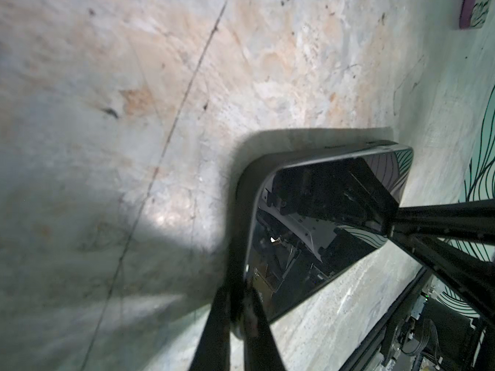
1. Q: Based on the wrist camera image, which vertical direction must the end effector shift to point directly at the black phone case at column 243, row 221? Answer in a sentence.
Aiming the end effector at the black phone case at column 243, row 221 requires, in the camera image, a move up.
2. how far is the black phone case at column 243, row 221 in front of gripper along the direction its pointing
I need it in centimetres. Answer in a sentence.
In the pointing direction, the distance still to close between the jaws and the black phone case at column 243, row 221 is 0.8 cm.
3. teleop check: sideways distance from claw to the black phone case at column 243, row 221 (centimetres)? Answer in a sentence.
To line the gripper up with the black phone case at column 243, row 221, it needs to move 0.4 cm right.
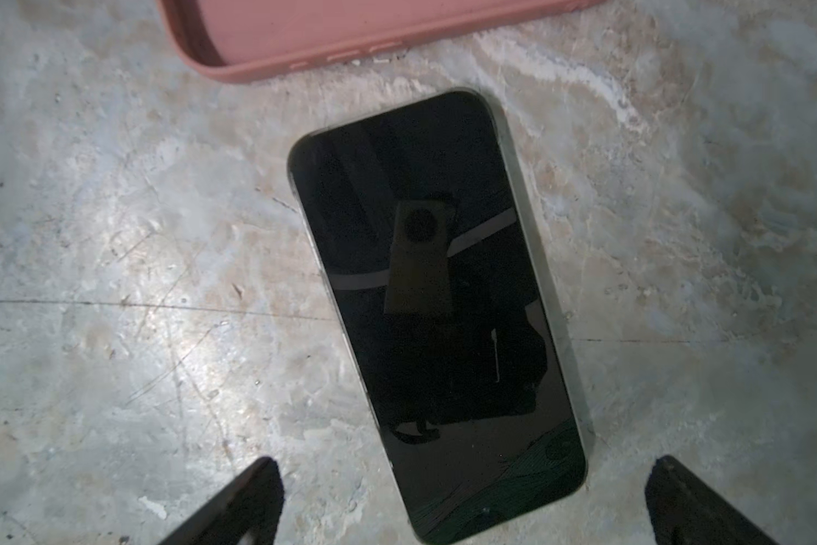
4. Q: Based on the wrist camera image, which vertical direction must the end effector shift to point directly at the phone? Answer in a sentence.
Aiming the end effector at the phone requires, in the camera image, a move up.
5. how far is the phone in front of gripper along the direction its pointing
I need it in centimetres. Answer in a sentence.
In the pointing direction, the distance still to close between the jaws and the phone is 4.8 cm.
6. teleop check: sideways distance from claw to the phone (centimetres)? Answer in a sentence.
To line the gripper up with the phone, it needs to move 0.6 cm left.
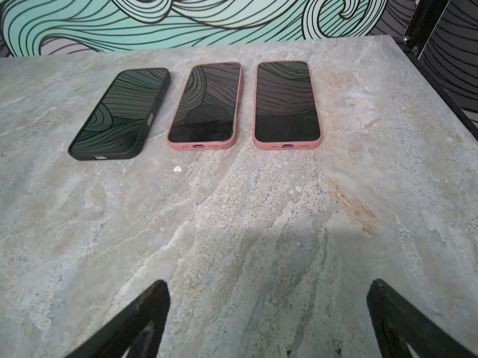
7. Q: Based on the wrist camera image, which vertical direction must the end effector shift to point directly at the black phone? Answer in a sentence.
Aiming the end effector at the black phone requires, in the camera image, a move up.
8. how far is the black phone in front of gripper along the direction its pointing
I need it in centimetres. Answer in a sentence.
In the pointing direction, the distance still to close between the jaws and the black phone is 18.8 cm.
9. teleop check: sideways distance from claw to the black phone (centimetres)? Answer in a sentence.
To line the gripper up with the black phone, it needs to move 17.2 cm left.
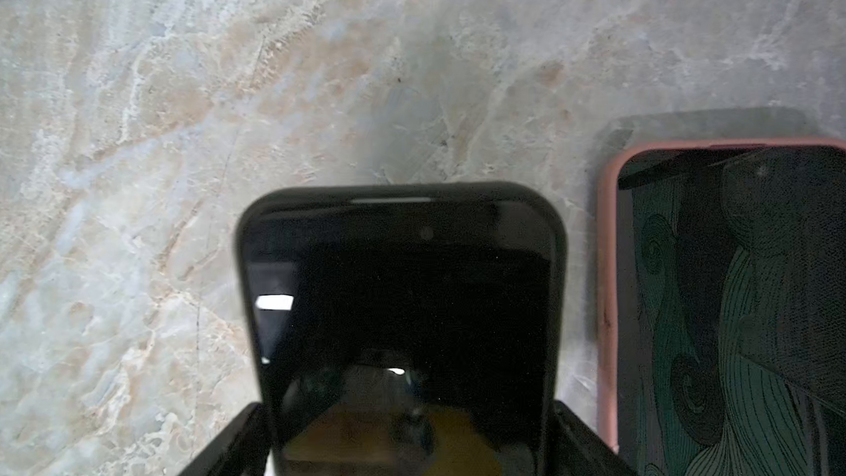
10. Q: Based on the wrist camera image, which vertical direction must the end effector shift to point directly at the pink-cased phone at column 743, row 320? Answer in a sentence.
Aiming the end effector at the pink-cased phone at column 743, row 320 requires, in the camera image, a move up.
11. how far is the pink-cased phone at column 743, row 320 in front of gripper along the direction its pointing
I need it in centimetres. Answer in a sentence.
In the pointing direction, the distance still to close between the jaws and the pink-cased phone at column 743, row 320 is 1.8 cm.
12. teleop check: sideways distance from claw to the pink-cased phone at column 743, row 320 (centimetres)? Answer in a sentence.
To line the gripper up with the pink-cased phone at column 743, row 320, it needs to move 10.5 cm right.
